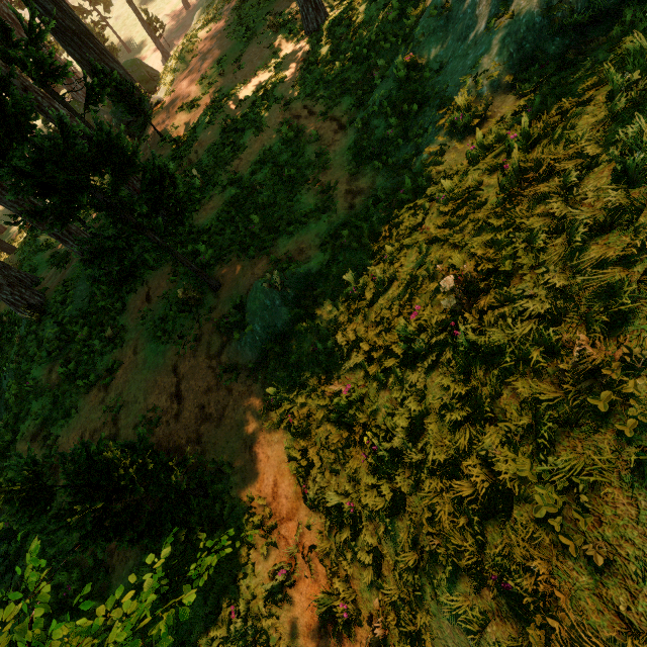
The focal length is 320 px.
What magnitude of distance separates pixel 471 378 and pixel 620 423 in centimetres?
150

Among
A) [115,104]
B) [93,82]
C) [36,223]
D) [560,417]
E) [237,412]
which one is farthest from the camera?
[115,104]

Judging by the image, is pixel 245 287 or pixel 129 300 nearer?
pixel 245 287

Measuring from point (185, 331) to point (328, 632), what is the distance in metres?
7.42

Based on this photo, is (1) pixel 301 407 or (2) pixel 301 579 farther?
(1) pixel 301 407

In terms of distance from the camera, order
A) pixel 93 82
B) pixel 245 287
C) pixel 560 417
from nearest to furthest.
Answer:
pixel 560 417, pixel 245 287, pixel 93 82

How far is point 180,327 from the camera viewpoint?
9.39 m

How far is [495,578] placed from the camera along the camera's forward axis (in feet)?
7.89

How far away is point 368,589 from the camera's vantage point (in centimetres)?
448

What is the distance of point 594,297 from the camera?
2.57 m

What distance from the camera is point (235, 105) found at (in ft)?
51.1

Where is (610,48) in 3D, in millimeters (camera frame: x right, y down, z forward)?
(3886, -3736, 4387)

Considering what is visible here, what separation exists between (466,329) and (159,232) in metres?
7.58

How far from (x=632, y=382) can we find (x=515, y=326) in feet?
4.03

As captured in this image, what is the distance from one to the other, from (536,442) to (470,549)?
3.77ft

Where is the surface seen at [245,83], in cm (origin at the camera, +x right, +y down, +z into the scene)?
(-388, -1189, 1602)

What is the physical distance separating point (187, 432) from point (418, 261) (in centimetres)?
645

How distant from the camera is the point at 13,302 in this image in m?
12.0

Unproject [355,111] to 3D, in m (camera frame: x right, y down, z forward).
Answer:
(1.03, -6.85, 10.46)

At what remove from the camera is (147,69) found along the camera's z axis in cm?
2862

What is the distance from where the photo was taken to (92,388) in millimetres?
9734

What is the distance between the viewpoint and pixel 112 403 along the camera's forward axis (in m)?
9.10

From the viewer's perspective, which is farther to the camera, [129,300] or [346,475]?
[129,300]
